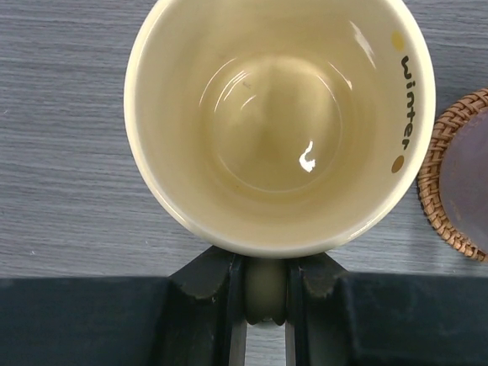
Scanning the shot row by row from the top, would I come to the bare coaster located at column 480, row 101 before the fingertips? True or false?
True.
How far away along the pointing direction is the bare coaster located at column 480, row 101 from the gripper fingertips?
6.6 centimetres or so.
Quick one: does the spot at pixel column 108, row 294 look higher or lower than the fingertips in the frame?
In the frame, the spot at pixel column 108, row 294 appears lower than the fingertips.
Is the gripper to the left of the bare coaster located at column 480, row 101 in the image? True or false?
true
